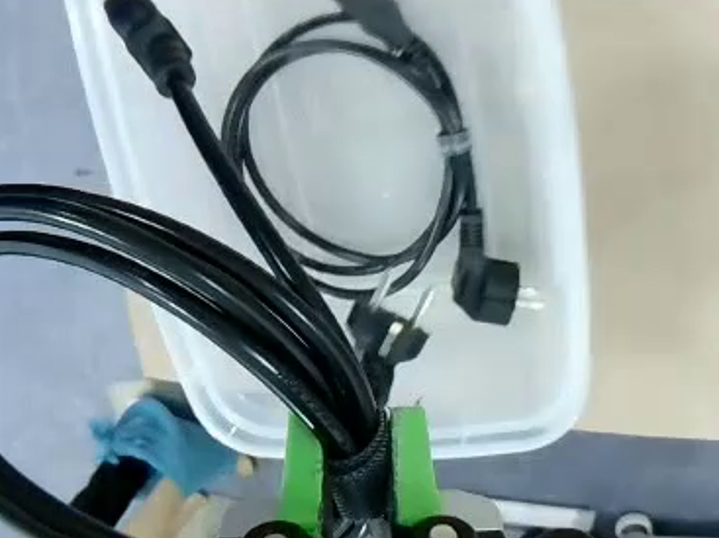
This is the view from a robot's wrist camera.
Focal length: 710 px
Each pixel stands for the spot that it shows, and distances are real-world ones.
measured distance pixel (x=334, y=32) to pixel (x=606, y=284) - 9 inches
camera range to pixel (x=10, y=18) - 55 inches
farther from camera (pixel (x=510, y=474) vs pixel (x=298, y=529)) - pixel (x=510, y=474)
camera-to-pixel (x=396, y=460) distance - 5 inches
